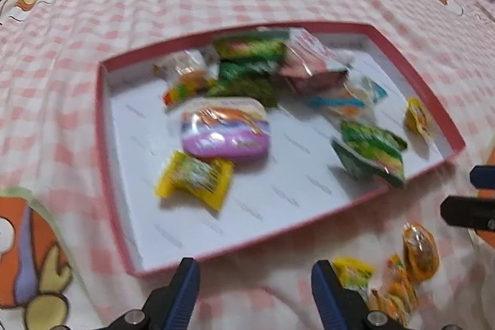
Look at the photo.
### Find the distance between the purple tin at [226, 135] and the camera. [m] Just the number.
0.172

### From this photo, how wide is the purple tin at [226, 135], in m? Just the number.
0.060

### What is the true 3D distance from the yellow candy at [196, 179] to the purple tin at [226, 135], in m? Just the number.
0.037

